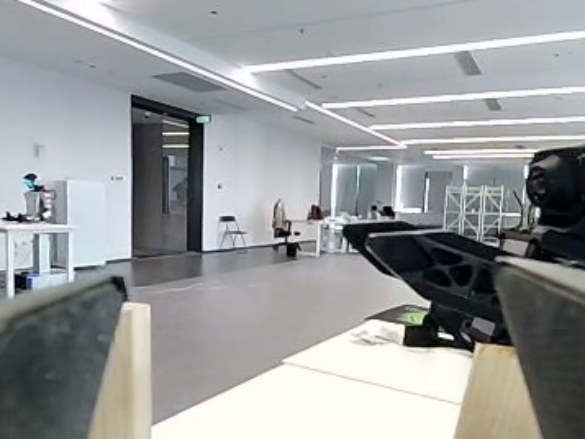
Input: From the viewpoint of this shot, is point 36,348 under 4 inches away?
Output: yes
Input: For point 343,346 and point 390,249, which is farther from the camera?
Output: point 343,346
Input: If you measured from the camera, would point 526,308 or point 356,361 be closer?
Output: point 526,308
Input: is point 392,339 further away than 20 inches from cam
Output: yes
